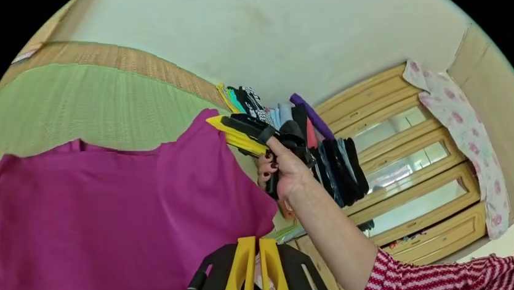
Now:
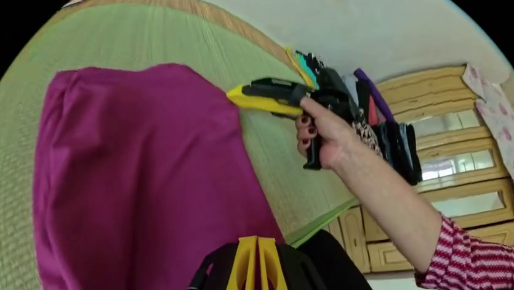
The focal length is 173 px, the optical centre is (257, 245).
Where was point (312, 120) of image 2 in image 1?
moved
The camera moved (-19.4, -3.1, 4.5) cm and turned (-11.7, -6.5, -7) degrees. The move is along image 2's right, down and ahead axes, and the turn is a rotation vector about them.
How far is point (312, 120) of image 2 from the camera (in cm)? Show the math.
Same point in image 1: it moved, so can't triangulate
Estimated depth ≈ 19.7 cm
